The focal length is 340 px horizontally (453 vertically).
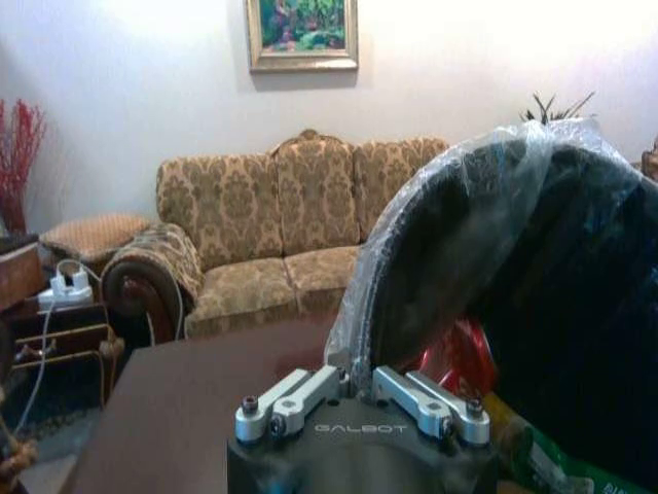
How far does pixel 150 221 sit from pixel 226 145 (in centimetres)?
64.5

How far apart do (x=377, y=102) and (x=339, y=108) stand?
1.025 ft

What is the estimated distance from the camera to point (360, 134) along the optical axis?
2.62 m

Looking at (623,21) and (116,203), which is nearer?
(116,203)

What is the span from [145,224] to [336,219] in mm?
1209

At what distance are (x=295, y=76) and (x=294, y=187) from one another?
667 mm

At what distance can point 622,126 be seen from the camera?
3294 mm

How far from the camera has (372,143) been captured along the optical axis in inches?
94.75

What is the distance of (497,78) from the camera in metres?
2.86

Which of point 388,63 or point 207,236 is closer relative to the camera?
point 207,236

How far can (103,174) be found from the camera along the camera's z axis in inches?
87.55

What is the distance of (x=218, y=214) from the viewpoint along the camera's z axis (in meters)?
2.13

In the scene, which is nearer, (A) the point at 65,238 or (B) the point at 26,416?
(B) the point at 26,416

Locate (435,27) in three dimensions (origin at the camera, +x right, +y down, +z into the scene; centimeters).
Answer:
(81.6, -132.9, 265.3)

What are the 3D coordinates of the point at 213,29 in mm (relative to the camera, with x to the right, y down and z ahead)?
(-811, -1124, 2265)

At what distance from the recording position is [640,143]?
3344 mm

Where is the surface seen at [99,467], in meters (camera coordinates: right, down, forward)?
(-0.506, 0.353, 0.721)

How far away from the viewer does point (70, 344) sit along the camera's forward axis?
1.59 meters

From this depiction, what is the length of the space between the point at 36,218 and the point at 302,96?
1.87 metres

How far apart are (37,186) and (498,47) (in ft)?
11.49

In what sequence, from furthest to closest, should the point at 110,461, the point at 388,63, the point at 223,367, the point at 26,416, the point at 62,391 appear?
the point at 388,63 > the point at 62,391 > the point at 26,416 > the point at 223,367 > the point at 110,461

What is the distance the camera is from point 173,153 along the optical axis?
231.3 cm

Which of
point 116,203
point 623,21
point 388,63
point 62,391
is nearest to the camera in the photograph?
point 62,391
